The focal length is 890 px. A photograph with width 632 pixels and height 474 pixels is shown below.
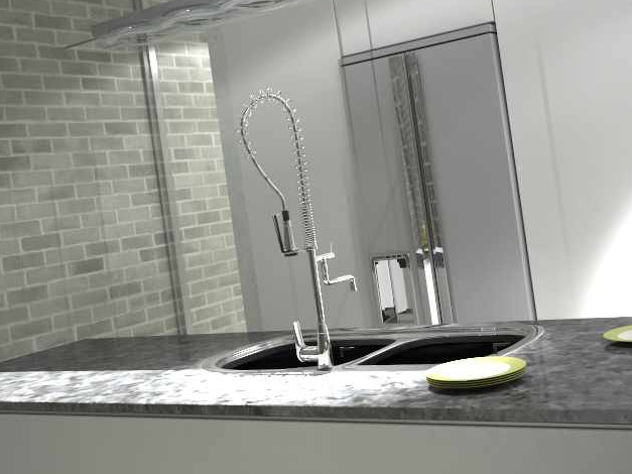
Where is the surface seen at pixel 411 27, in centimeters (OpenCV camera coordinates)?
(41, -90, 380)

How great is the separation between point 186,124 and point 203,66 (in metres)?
0.38

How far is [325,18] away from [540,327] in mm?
2103

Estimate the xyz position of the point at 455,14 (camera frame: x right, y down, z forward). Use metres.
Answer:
(0.58, -0.93, 3.68)

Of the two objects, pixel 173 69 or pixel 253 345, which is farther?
pixel 173 69

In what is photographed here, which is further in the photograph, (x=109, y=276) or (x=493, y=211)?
(x=109, y=276)

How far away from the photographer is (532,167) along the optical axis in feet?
11.7

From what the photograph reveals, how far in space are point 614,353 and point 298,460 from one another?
0.74 m

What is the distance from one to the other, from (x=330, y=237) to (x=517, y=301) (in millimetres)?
960

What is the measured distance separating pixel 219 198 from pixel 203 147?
0.32m

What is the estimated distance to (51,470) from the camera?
8.08 feet

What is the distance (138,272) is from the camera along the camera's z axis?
17.9ft

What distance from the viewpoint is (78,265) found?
508cm

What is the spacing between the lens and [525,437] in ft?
5.49

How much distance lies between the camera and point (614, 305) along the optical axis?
3453mm

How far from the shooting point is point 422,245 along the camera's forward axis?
12.6 feet

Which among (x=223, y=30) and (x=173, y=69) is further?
(x=173, y=69)

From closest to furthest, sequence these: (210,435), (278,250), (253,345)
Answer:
(210,435) < (253,345) < (278,250)

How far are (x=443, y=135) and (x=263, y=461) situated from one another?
2.04 metres

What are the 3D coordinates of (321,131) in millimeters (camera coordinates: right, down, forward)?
(24, -489, 4127)

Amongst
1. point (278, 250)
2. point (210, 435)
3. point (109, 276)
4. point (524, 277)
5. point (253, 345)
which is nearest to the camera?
point (210, 435)

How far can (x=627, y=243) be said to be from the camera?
11.1 feet

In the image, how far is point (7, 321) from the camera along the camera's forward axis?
15.4ft
